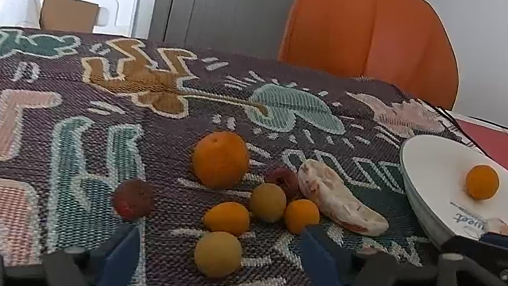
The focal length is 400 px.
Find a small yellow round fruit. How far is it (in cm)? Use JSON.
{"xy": [219, 249], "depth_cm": 21.2}
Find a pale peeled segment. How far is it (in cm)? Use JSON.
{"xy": [322, 185], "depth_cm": 28.7}
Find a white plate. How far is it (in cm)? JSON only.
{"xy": [434, 163], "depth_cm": 36.4}
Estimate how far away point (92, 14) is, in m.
1.53
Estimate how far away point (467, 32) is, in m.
1.06
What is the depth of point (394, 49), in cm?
84.1
